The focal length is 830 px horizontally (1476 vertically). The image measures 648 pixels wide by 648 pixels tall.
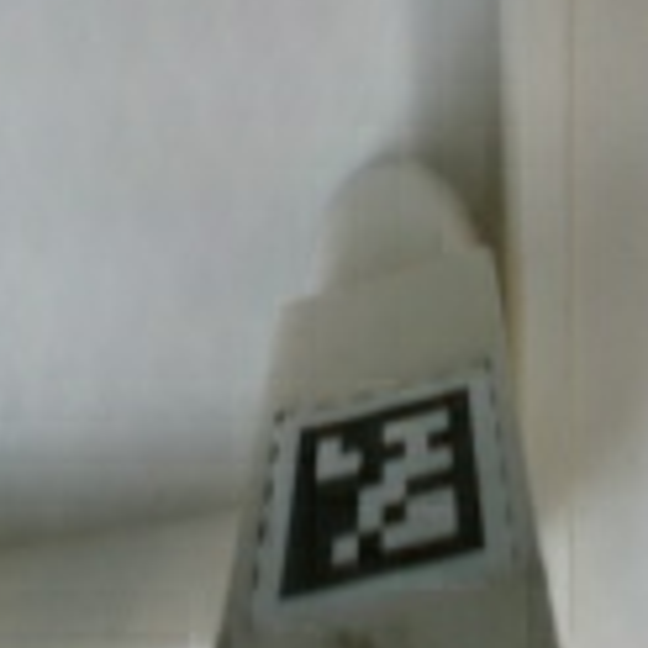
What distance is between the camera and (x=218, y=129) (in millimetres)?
143

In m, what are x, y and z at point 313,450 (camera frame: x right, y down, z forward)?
(-0.001, 0.008, 0.095)

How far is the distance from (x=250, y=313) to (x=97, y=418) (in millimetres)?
30

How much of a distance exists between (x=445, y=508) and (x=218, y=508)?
0.081m

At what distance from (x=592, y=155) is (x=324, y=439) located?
4.7 centimetres

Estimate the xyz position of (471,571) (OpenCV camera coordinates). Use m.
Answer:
(0.014, 0.013, 0.075)

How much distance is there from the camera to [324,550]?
0.083 metres

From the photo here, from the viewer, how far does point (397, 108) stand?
14.0 centimetres

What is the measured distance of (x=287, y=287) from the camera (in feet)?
0.486

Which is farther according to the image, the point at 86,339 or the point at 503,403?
the point at 86,339

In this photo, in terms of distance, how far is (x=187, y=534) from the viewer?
0.502 ft

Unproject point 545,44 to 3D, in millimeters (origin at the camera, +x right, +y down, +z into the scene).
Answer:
(30, -21, 111)

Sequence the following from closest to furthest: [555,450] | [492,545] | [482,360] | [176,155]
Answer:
[492,545] < [482,360] < [555,450] < [176,155]

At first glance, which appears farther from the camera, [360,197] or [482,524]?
[360,197]

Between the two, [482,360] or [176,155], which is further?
[176,155]

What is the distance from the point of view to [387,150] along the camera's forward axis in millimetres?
142

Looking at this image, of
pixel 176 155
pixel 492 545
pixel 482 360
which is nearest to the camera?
pixel 492 545

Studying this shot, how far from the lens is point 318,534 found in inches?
3.35

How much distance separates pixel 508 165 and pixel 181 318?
0.060 m

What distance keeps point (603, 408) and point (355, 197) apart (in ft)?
0.146

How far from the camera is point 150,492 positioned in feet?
0.517

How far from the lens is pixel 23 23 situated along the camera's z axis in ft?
0.464

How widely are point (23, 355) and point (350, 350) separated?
0.239 ft
